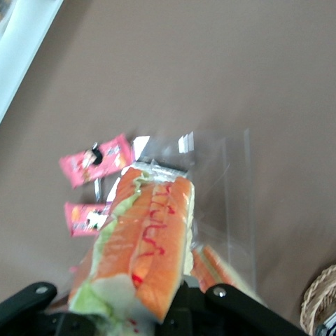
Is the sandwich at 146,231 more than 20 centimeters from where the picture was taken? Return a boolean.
false
